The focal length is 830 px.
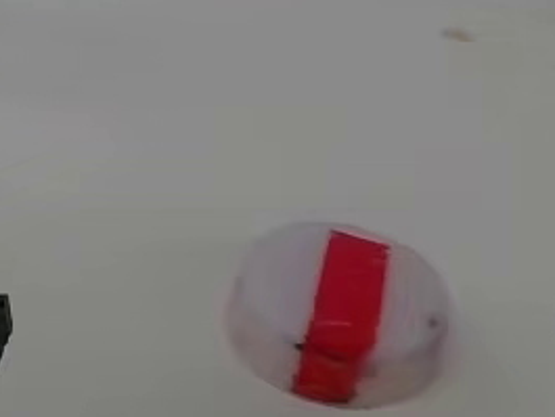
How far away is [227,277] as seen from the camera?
0.170 metres

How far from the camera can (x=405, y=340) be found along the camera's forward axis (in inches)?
6.04

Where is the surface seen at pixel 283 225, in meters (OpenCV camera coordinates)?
(0.001, 0.004, 0.187)

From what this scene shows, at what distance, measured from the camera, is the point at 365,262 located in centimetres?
16.7

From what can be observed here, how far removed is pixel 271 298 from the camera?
0.157 m

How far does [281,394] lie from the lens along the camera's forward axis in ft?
0.481

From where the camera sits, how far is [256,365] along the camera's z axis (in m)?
0.151

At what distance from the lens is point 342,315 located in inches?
6.04

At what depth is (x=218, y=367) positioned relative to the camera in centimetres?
14.9

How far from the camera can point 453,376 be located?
157 mm
